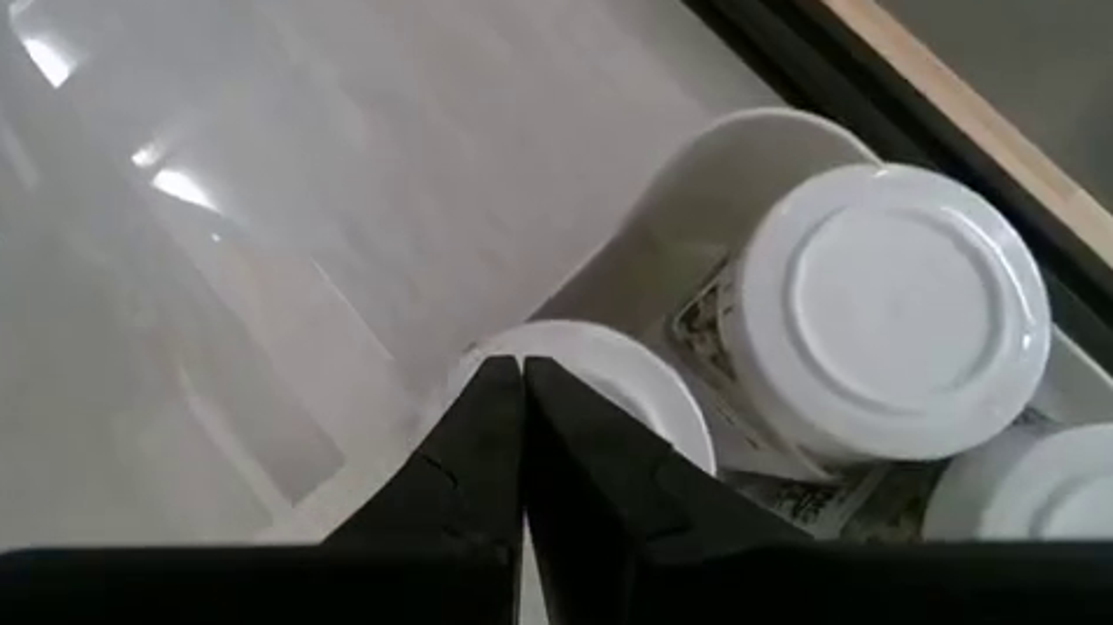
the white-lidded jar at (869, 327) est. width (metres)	0.05
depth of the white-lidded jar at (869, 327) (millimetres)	115
